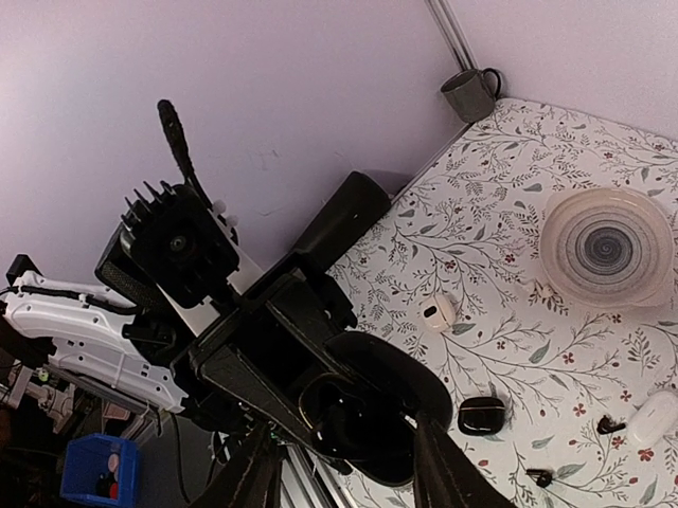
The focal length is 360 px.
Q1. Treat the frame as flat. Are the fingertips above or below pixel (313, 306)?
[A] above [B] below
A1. [B]

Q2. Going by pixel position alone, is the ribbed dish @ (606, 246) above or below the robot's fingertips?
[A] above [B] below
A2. [A]

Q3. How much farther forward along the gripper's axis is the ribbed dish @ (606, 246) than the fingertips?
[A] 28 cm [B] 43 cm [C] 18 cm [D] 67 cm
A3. [A]

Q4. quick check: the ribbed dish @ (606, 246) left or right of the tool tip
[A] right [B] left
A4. [A]

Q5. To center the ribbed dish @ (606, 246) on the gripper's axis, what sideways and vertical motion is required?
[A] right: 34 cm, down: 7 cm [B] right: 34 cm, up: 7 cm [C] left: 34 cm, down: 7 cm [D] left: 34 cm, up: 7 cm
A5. [A]

